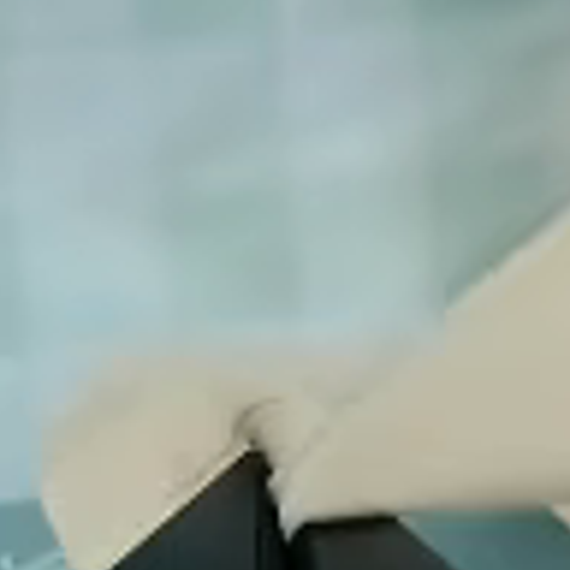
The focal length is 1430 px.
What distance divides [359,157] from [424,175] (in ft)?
0.066

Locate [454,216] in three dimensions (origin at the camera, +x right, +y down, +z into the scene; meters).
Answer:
(0.049, -0.020, 0.416)

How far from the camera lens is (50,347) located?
0.399 meters

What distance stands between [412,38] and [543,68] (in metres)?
0.040

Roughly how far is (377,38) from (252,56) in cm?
3.6

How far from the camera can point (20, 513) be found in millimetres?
401

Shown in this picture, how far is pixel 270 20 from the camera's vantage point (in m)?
0.401

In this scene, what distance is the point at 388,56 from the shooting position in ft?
1.340

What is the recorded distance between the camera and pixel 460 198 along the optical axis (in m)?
0.416

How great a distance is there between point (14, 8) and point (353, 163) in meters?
0.103

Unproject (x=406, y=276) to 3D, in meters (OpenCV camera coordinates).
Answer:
(0.035, -0.003, 0.415)

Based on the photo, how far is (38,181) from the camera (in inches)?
15.53

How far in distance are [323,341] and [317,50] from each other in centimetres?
8.3

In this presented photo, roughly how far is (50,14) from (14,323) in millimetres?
86

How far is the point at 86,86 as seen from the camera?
39.4 centimetres

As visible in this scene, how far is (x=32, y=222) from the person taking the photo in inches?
15.56

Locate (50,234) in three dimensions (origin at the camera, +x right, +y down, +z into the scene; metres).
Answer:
(-0.065, -0.014, 0.396)

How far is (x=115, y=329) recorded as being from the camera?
0.402 m
